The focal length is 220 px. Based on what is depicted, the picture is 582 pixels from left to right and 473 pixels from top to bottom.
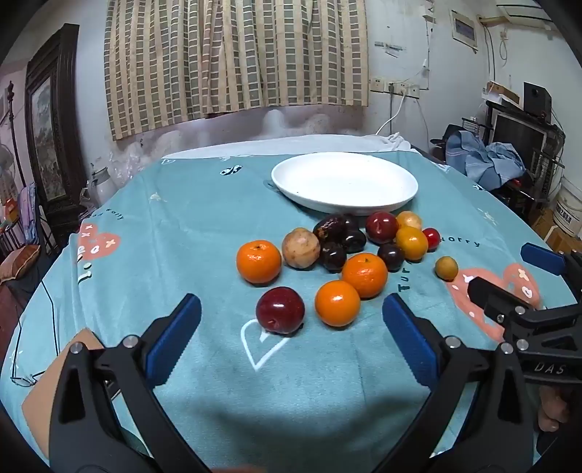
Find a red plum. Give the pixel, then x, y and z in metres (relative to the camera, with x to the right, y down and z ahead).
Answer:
[280,310], at (-0.008, 0.060, 0.162)

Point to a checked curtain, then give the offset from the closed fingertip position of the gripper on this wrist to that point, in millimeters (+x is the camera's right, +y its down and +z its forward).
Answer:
(236, 58), offset (-245, -821, 642)

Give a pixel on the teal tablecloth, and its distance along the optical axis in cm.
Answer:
[203, 226], 31.2 cm

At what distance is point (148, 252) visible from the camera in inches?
10.17

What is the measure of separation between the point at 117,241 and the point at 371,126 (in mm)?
1297

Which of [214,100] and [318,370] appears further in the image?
[214,100]

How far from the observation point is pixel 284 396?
4.96 inches

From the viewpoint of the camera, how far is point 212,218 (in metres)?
0.328

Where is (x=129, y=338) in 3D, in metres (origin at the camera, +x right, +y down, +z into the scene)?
(-0.062, 0.041, 0.062)

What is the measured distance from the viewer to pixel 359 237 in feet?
0.807

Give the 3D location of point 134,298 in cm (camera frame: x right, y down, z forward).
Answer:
(-17.5, 7.5, 19.6)

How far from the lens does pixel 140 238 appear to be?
28.4 centimetres

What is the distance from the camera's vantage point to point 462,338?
5.38 inches

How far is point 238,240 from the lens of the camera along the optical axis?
0.282m

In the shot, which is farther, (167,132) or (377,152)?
(167,132)

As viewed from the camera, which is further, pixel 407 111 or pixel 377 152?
pixel 407 111

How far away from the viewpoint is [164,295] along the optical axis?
20.3 cm

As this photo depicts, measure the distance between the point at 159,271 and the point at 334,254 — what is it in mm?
201

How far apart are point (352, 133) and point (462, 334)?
1.234 metres

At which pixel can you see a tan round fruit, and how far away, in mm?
(301, 248), 222 mm

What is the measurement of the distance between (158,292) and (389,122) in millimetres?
1349
